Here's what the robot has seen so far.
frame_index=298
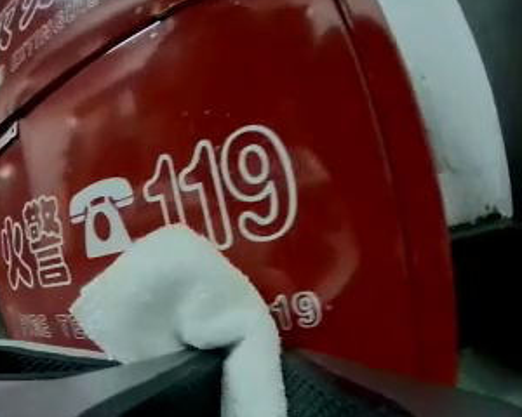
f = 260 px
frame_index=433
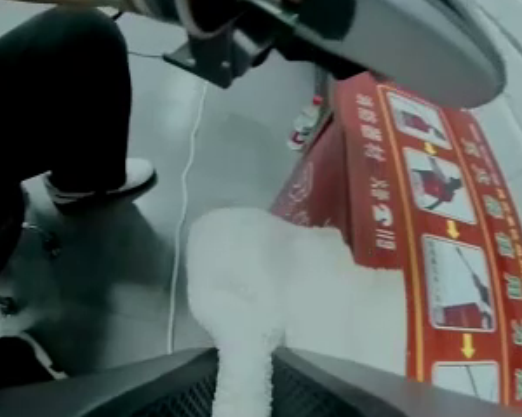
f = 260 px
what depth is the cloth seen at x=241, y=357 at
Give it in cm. 9.1 centimeters
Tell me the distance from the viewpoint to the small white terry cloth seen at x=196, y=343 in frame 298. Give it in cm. 9.8 centimeters
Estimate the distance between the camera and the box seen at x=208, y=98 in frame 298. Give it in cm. 11.4 centimeters
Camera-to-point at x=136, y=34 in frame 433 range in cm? 112.1 centimeters
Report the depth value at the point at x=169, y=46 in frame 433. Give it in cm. 110.9 centimeters
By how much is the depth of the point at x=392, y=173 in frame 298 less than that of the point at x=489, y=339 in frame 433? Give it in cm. 2.7 centimeters
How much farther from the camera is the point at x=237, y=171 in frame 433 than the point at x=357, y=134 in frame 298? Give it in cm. 74.1 centimeters
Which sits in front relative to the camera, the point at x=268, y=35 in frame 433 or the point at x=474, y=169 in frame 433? the point at x=268, y=35 in frame 433
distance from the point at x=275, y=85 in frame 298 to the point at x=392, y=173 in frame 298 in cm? 6.1 centimeters
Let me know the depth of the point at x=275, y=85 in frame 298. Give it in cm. 10.7 centimeters
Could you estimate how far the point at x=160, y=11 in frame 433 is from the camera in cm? 9.9 centimeters
